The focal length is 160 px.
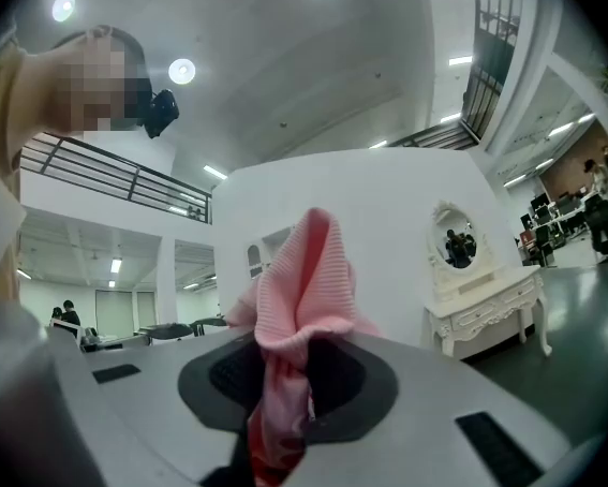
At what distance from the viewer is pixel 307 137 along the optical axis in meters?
5.037

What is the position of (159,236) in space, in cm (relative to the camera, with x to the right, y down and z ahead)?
(-238.8, -10.9, 209.6)

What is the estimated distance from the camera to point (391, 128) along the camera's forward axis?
4806 mm

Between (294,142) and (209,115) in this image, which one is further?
(294,142)

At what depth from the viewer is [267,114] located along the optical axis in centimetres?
396.3

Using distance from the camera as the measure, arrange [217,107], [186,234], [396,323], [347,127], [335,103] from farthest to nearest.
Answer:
1. [347,127]
2. [335,103]
3. [217,107]
4. [186,234]
5. [396,323]

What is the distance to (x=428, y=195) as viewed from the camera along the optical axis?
5.046ft

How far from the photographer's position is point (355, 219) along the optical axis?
1.841m

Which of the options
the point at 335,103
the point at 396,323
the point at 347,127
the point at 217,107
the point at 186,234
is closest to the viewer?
the point at 396,323

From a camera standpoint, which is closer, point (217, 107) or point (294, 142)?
point (217, 107)

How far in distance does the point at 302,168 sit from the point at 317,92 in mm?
3428

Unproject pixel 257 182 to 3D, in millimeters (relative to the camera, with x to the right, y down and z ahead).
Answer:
(-818, -1089, 2711)

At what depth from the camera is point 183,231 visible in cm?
251.4

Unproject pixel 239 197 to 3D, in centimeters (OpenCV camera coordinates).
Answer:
(-121.4, -86.8, 285.3)

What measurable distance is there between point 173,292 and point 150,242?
3.525 ft

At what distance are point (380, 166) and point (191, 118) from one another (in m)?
5.044

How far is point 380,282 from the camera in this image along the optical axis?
1.590m

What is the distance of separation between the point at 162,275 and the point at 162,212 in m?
1.092

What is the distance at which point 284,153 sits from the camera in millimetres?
5462

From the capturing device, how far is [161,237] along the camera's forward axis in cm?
213.8

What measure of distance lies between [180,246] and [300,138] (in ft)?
16.310

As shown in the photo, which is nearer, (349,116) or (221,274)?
(221,274)

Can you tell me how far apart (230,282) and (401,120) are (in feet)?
23.722
